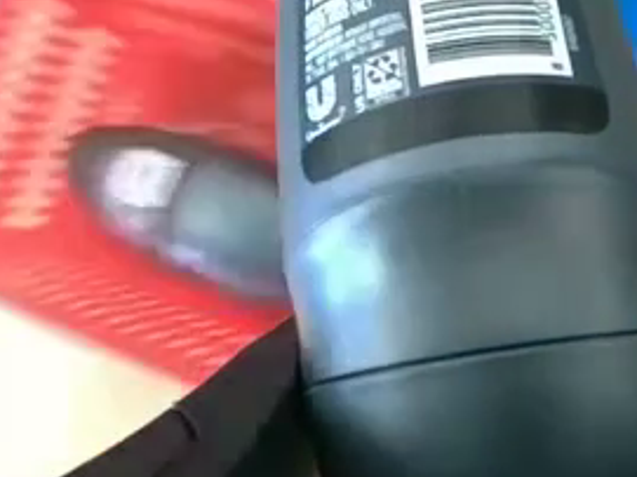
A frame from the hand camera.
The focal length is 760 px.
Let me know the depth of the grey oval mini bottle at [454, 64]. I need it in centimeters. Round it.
about 7 cm
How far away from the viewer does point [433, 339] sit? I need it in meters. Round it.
about 0.07 m
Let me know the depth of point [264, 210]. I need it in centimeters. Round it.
about 20 cm
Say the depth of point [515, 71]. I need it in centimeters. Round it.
about 7 cm
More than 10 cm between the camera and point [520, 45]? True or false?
false
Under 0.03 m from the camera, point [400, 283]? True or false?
false
